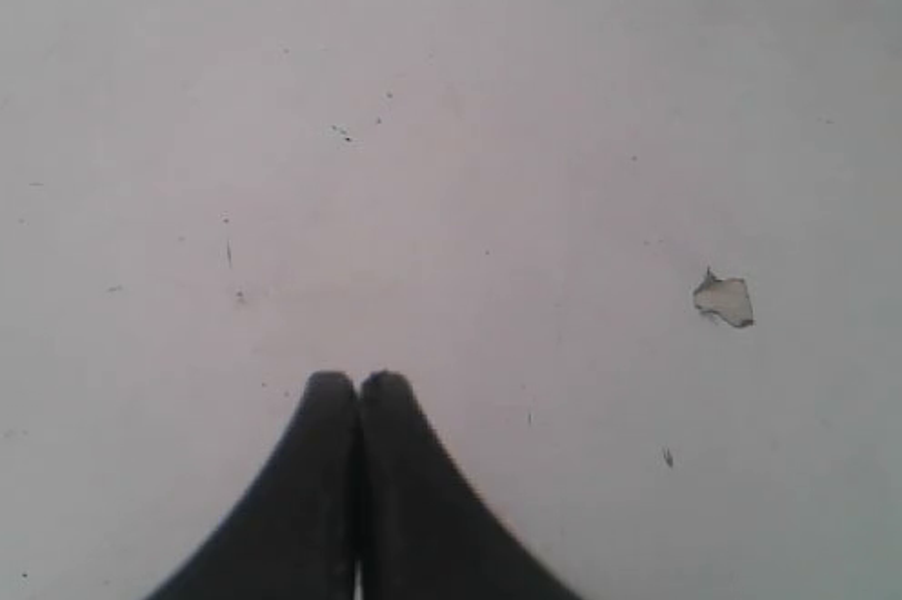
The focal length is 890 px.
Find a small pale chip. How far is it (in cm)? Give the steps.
Position in the image: (722, 299)
Edge pixels: (701, 285), (752, 309)
Apparent span = sqrt((752 - 701)^2 + (309 - 285)^2) = 56 px
True span ≈ 1.8 cm
Distance from the camera = focal length * true span / apparent span = 890 * 1.8 / 56 = 28.6 cm
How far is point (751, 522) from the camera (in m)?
0.253
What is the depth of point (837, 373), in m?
0.296
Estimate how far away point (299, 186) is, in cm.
30.2
